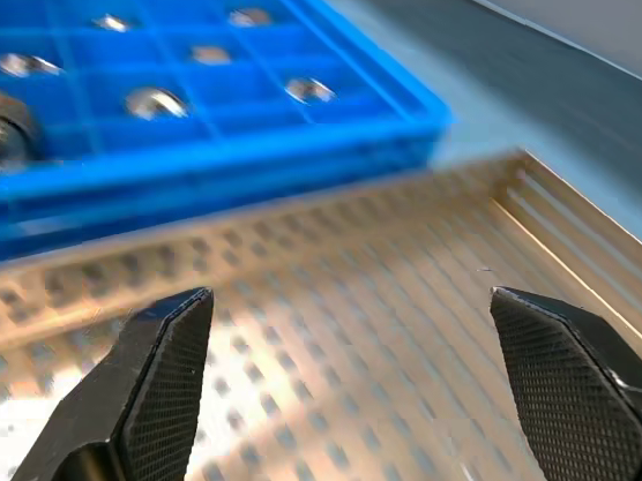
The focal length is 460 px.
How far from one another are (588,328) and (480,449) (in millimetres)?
131

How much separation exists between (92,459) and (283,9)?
1.230 feet

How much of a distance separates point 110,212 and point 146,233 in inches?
0.64

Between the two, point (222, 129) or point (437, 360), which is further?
point (222, 129)

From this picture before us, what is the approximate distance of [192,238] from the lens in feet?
0.61

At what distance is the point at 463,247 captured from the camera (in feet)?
0.88

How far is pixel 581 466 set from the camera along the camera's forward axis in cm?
7.0

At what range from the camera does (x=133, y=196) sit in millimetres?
176

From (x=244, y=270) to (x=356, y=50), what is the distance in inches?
7.09

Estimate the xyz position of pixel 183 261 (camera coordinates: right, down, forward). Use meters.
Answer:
(-0.059, 0.009, 0.192)

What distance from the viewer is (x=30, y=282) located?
158mm

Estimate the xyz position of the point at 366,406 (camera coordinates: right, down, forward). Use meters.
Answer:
(0.019, 0.070, 0.189)

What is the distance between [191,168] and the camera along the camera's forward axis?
7.24 inches

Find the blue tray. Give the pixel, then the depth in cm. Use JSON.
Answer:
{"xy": [166, 127], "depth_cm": 23.4}

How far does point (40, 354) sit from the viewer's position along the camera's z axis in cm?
16.9

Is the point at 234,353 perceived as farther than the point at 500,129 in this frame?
No

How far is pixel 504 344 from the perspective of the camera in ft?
0.32

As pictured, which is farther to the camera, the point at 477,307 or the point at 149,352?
the point at 477,307
